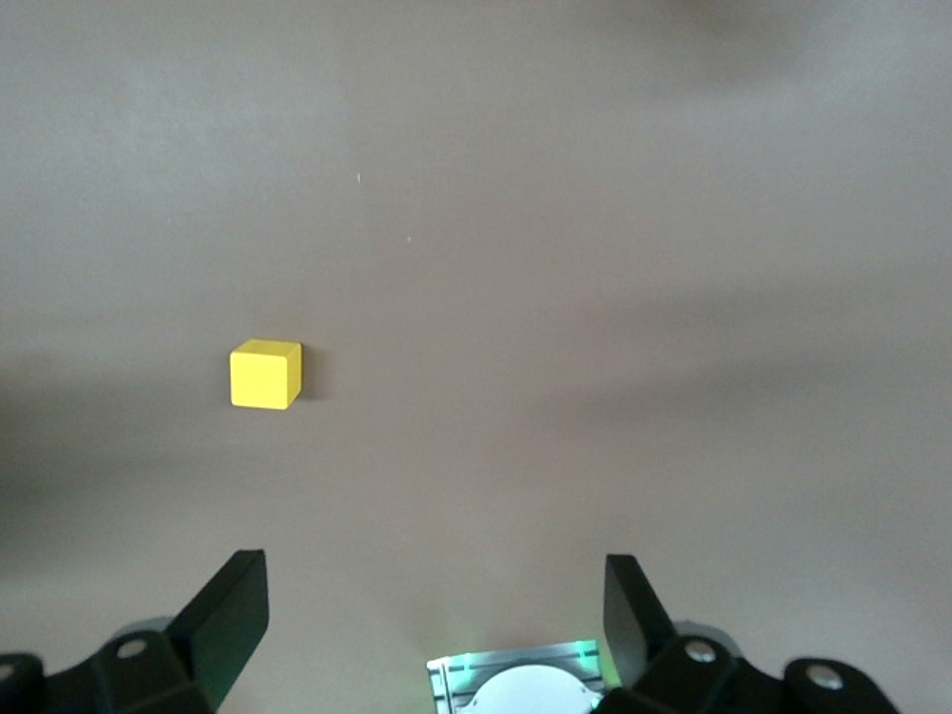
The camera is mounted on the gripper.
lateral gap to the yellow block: 0.171 meters to the left.
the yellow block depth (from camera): 0.495 meters.
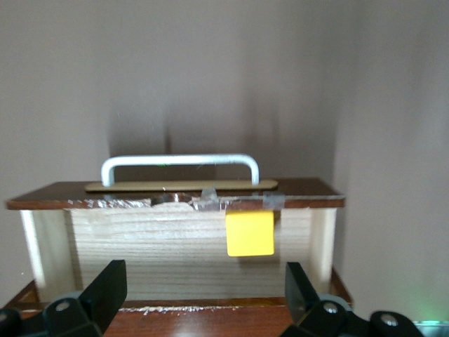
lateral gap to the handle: 0.011 meters to the right.
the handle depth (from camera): 0.280 meters.
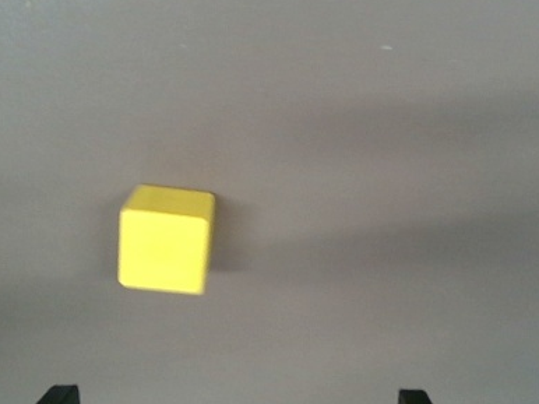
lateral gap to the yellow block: 0.054 meters to the left.
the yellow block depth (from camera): 0.304 meters.
